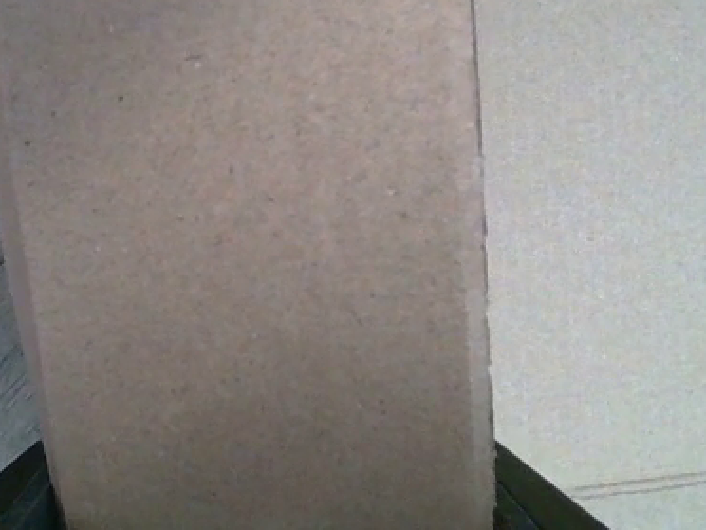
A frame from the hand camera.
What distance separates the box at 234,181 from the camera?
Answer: It's roughly 0.07 m from the lens.
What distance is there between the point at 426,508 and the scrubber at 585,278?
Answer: I can't answer that: there isn't a scrubber in the photo.
